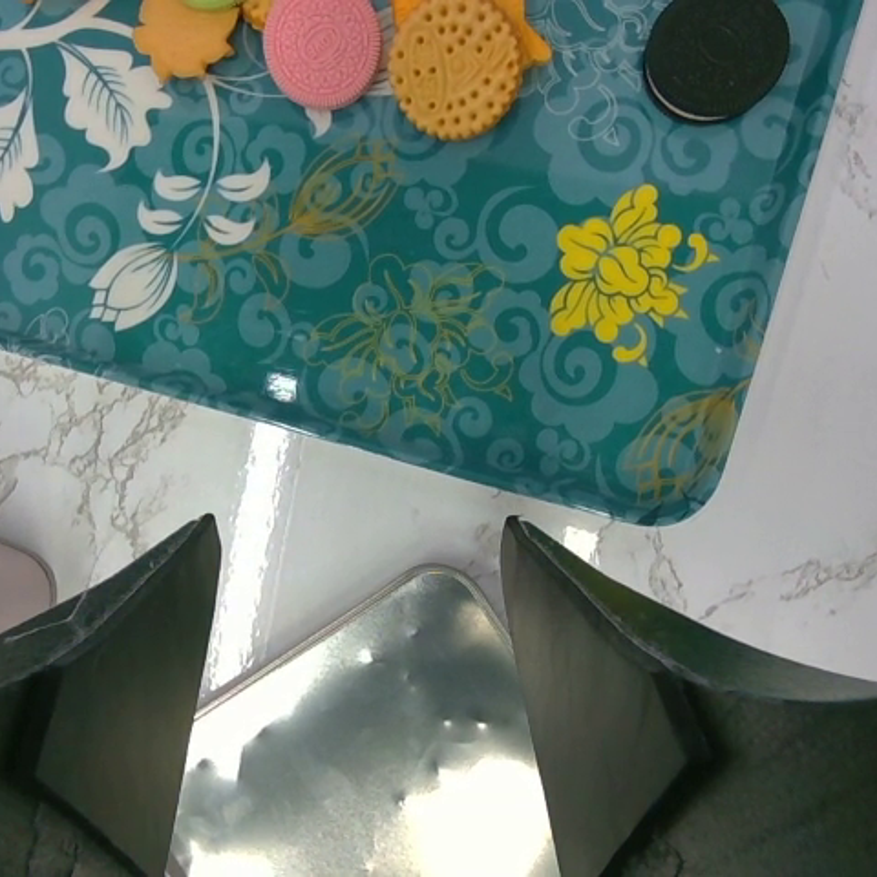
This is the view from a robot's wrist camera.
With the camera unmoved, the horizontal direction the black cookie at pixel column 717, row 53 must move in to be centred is left.
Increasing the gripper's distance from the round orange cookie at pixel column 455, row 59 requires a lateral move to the left.
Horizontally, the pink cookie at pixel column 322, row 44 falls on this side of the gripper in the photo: left
